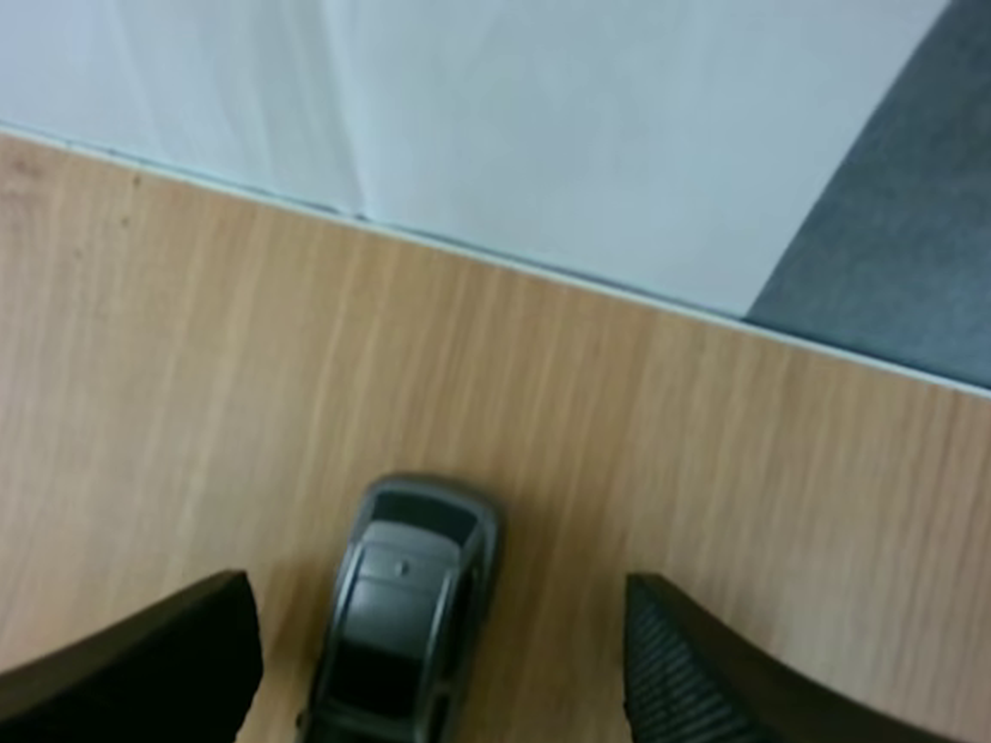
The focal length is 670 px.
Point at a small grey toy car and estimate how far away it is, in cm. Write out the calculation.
Pixel: (392, 652)
Edge pixels: (325, 642), (466, 678)
Apparent span = sqrt((466 - 325)^2 + (678 - 642)^2) = 146 px
Actual span ≈ 2.3 cm
Depth = focal length * actual span / apparent span = 670 * 2.3 / 146 = 10.6 cm
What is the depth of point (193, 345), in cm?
11.9
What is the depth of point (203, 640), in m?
0.094
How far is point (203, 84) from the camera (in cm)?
11.1
